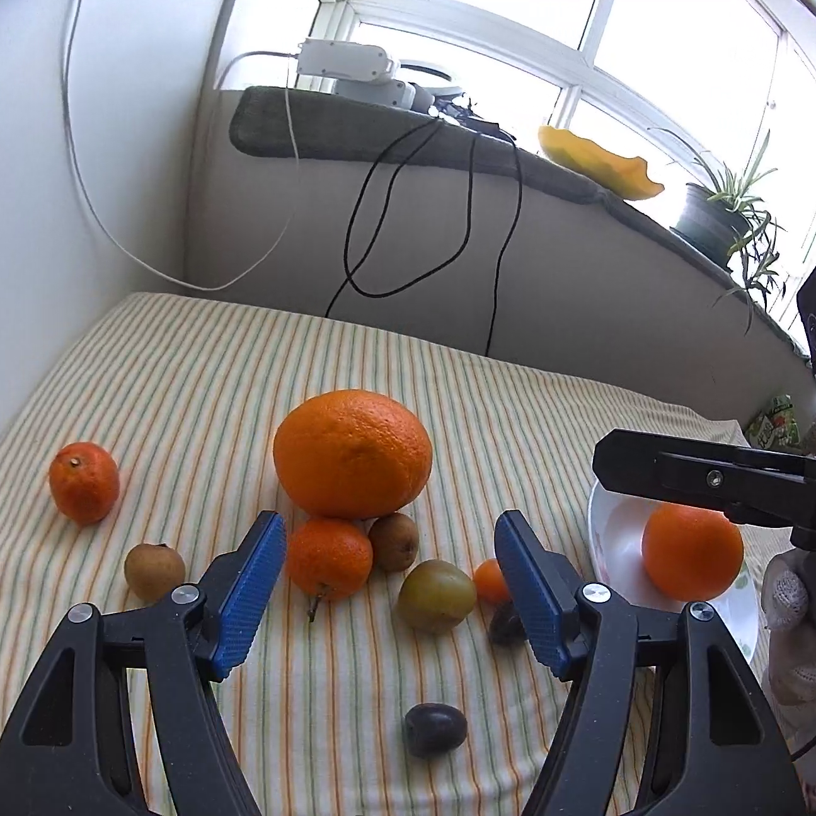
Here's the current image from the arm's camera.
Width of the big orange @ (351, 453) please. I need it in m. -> approximately 0.069 m
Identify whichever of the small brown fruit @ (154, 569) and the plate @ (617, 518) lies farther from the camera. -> the plate
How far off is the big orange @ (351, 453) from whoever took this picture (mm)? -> approximately 148 mm
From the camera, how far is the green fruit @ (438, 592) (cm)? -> approximately 14.7 cm
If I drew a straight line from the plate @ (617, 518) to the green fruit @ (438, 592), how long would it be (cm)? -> approximately 14.7 cm
